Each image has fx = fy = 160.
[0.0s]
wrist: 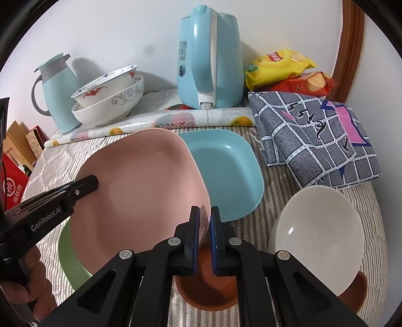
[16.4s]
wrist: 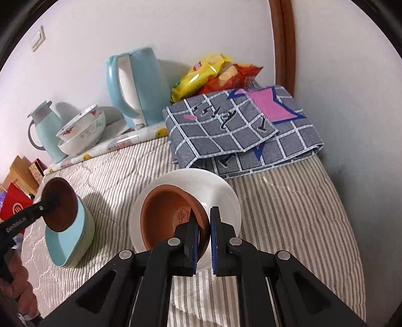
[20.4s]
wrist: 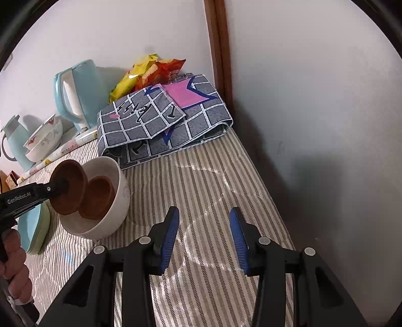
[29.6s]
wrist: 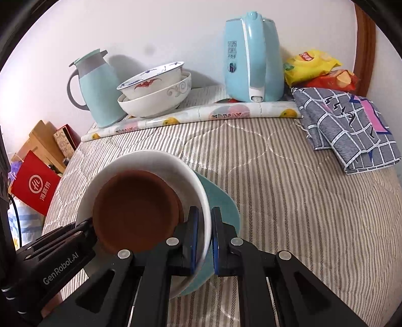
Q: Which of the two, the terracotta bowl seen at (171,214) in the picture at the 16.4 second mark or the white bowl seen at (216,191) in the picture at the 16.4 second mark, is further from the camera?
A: white bowl
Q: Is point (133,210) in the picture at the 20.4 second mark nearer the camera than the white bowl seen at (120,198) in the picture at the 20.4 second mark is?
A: No
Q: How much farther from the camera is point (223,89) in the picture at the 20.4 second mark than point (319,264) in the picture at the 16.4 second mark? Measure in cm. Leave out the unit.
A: 40
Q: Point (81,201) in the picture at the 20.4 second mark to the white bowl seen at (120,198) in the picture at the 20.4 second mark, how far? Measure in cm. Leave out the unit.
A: 6
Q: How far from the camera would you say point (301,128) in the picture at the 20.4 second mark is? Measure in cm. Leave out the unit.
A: 24
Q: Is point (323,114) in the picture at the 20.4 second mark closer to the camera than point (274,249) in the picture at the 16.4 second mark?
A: No
